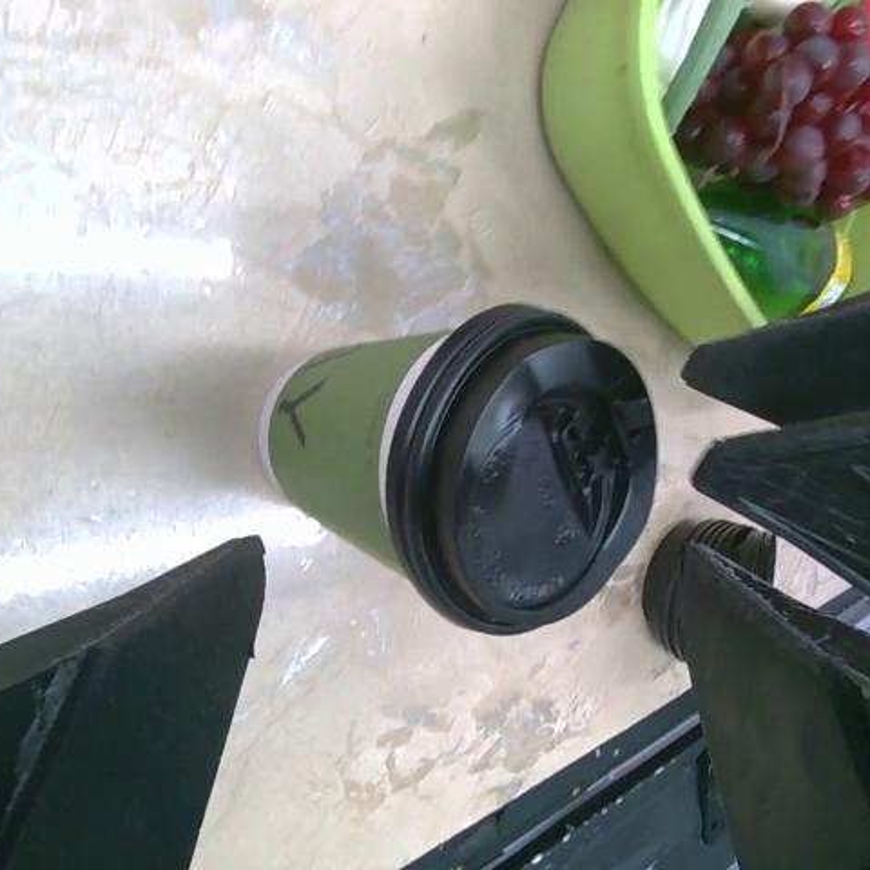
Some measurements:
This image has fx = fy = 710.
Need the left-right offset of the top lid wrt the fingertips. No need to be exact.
right 16 millimetres
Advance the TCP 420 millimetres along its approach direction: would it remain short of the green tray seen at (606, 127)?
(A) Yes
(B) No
B
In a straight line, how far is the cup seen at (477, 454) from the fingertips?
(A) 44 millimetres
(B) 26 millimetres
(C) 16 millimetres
B
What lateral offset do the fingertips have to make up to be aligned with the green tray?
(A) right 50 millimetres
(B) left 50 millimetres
A
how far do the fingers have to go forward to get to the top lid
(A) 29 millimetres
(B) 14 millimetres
A
